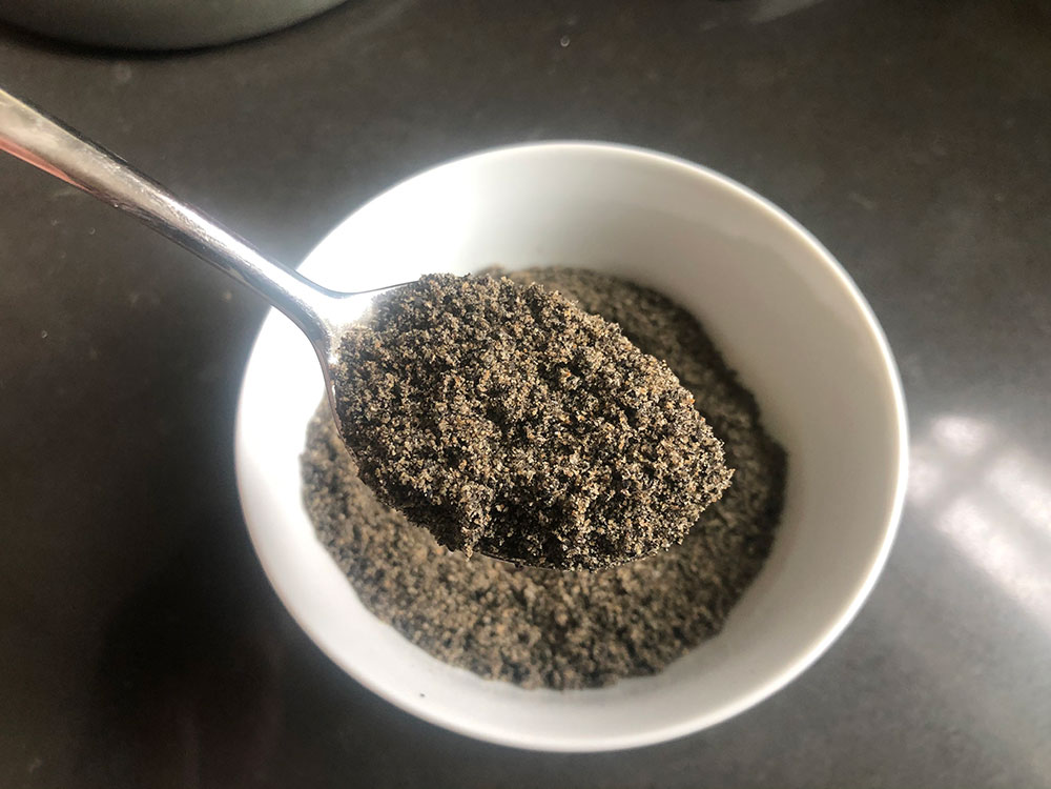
How wide is the white ceramic bowl at pixel column 746, row 322, so I know how far to open the claw in centimeters?
11 centimetres

